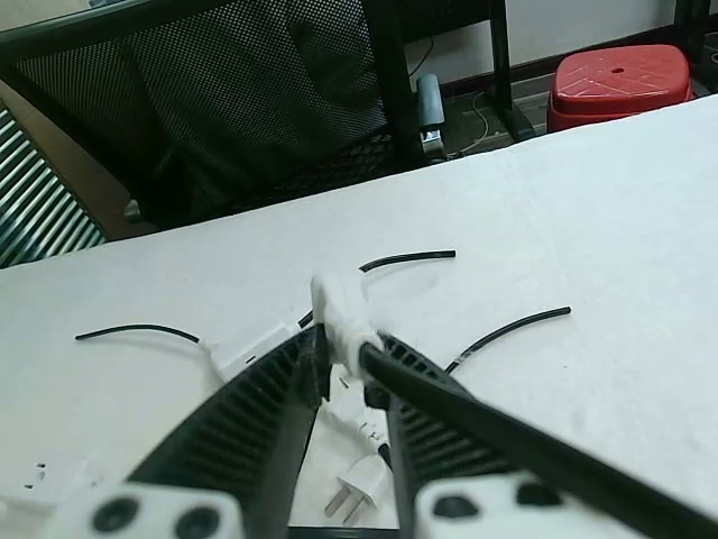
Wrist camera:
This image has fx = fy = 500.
[request] which one is more distant point (56, 282) or point (640, 365)
[reply] Point (56, 282).
[request] Which of point (613, 72) and point (303, 180) is the camera farther from?
[reply] Point (613, 72).
[request] Give me the depth of point (386, 283).
[reply] About 35.1 cm.
